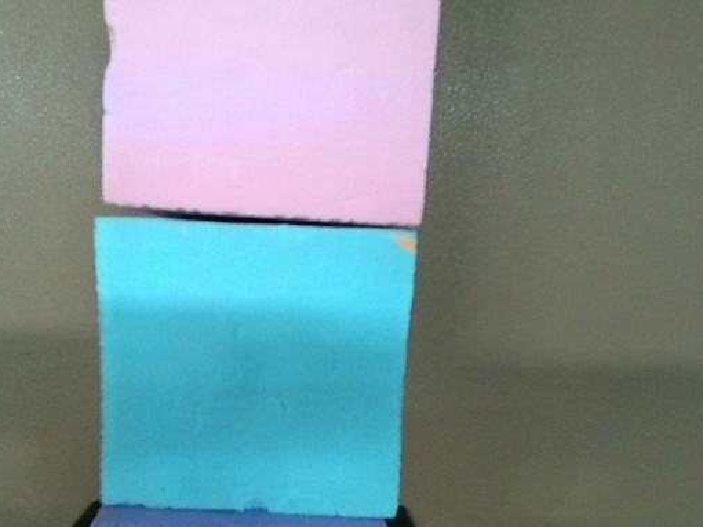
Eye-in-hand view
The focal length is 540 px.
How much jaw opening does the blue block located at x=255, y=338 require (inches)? Approx. 2.3 inches.
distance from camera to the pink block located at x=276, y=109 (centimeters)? Approx. 9.5 centimeters.
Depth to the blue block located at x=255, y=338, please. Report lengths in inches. Approx. 4.1 inches.
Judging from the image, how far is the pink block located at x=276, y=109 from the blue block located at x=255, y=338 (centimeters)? Approx. 4.2 centimeters.
